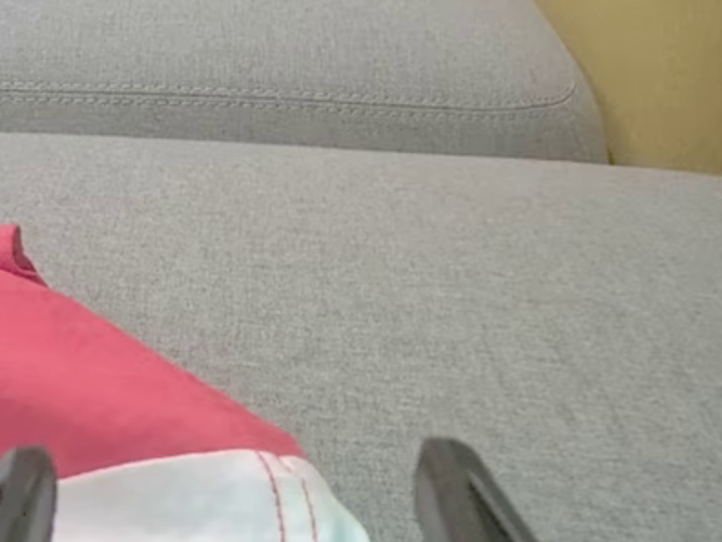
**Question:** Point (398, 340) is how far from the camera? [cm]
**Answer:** 24.0 cm

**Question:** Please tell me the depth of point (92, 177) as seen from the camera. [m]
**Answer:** 0.312 m

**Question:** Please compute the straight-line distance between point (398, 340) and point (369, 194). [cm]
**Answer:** 9.5 cm

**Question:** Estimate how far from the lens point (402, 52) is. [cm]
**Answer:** 54.2 cm

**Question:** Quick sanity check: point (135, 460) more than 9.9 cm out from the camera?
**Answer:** Yes

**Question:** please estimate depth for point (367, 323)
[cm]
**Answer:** 24.5 cm

